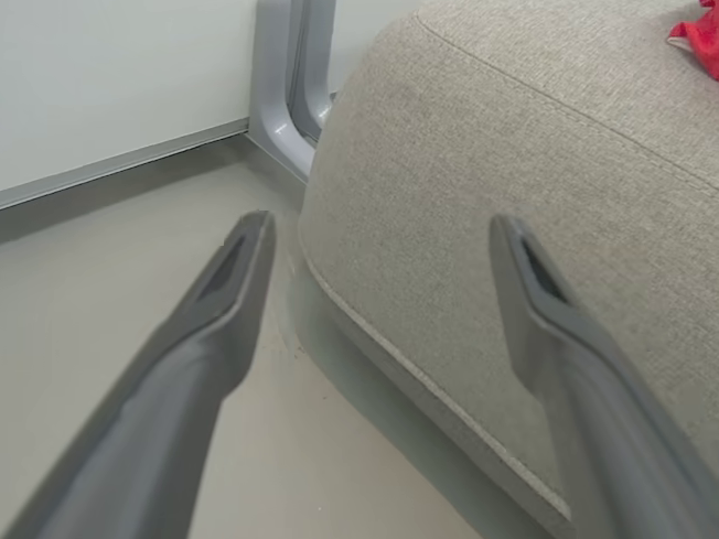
less depth (the grey post at pixel 302,42 vs the spot at pixel 570,14): The spot at pixel 570,14
extra depth of the spot at pixel 362,527 over the seat at pixel 651,221: 18 cm
farther from viewpoint the spot at pixel 553,319 vs the spot at pixel 537,8: The spot at pixel 537,8
the spot at pixel 393,238 camera depth: 35 cm
the spot at pixel 376,308 observed depth: 39 cm
